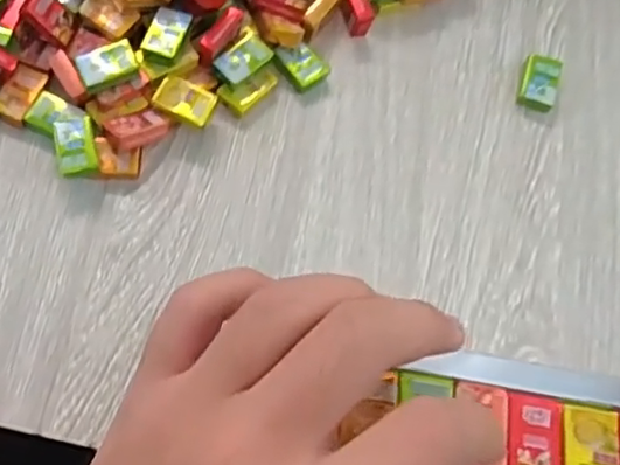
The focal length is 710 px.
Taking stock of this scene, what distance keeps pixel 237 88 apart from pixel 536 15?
6.43 inches

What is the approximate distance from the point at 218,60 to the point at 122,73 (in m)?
0.045

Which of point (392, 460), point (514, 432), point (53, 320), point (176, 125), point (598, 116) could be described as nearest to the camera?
point (392, 460)

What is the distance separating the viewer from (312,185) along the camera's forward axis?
32.5 cm

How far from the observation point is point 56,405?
0.930 feet

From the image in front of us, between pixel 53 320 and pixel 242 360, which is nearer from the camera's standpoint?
pixel 242 360

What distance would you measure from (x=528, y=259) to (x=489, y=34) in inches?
4.64

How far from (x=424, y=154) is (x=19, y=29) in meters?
0.197

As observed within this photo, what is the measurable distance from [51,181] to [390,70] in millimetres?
171

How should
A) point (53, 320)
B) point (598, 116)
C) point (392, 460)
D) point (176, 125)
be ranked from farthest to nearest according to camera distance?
point (598, 116)
point (176, 125)
point (53, 320)
point (392, 460)

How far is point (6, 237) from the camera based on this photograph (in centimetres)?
29.9

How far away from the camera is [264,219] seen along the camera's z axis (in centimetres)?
31.8

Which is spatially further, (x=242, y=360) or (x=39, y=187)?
(x=39, y=187)

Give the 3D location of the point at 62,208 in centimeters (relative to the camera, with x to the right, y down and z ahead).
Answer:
(-11.1, -1.1, 30.6)

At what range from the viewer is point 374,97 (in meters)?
0.343

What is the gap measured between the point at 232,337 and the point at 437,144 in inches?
7.18

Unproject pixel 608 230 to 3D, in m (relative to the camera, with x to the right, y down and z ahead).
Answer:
(0.133, -0.003, 0.339)

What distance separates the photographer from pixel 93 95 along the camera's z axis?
0.304m

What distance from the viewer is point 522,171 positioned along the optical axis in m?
0.342

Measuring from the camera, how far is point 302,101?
0.336 m

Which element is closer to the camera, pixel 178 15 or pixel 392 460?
pixel 392 460

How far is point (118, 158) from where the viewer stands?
308mm

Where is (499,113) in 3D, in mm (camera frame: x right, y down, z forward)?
(90, -58, 350)
